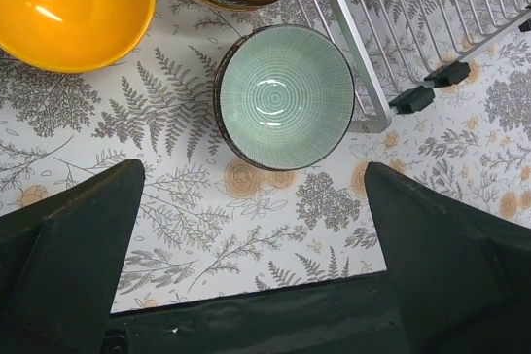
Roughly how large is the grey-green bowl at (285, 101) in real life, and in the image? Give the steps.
True span: about 11.1 cm
Edges: (283, 25), (283, 169)
Apparent span = 169 - 25 = 144 px
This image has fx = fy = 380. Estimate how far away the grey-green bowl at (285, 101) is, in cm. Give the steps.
Depth = focal length * true span / apparent span = 380 * 11.1 / 144 = 29.3 cm
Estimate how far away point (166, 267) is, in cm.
33.5
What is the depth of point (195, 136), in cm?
34.0
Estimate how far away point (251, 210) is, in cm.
36.6
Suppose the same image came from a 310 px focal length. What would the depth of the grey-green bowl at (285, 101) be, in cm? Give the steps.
Depth = focal length * true span / apparent span = 310 * 11.1 / 144 = 23.9 cm
